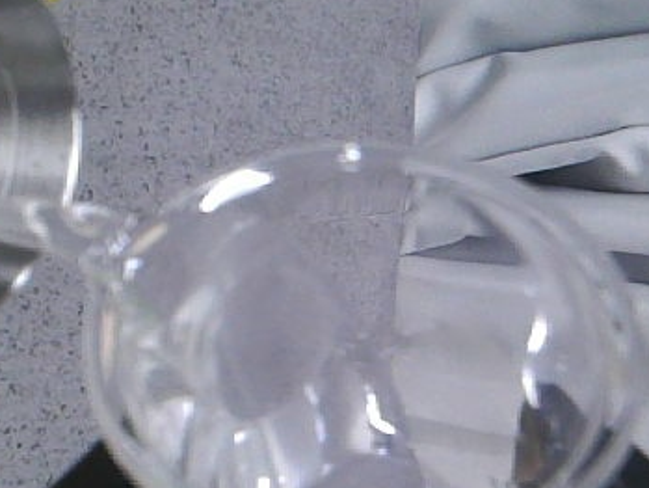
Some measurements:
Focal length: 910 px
- What's the distance from my viewpoint to pixel [410, 36] (inches)?
- 21.6 inches
- Estimate the distance between the camera and pixel [532, 8]. Report lengths in inches.
- 20.4 inches
- From the camera, how far is pixel [168, 110] (inches)?
- 14.7 inches
- Of pixel [315, 464] and pixel [555, 34], which lies nearer to the camera?
- Pixel [315, 464]
- Let me know the depth of pixel [201, 293]. Report lengths in inches.
- 3.7 inches
